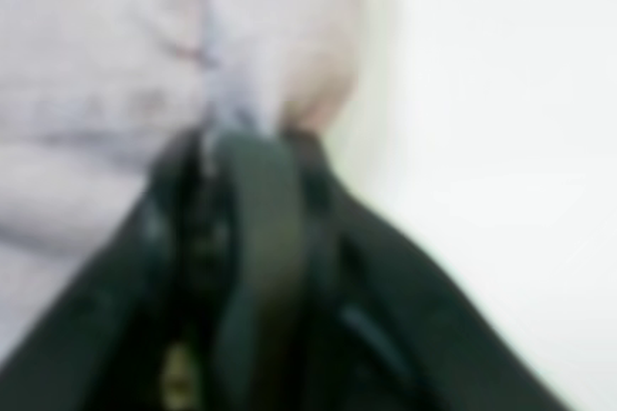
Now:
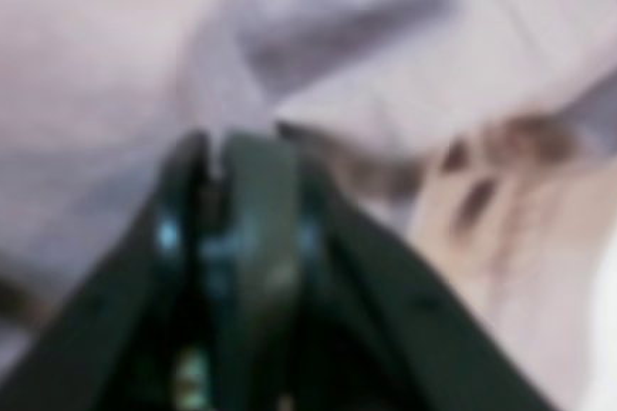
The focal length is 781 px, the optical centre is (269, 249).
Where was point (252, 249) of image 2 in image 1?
moved
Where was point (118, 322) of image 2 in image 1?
on the gripper
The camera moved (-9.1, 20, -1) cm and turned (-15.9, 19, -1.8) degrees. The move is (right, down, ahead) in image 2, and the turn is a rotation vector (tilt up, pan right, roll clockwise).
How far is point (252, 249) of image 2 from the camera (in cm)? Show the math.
In image 1: it moved, so can't triangulate
Depth ≈ 8.9 cm
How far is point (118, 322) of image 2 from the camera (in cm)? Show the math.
In image 1: it moves with the camera, so can't triangulate
Depth ≈ 8.2 cm
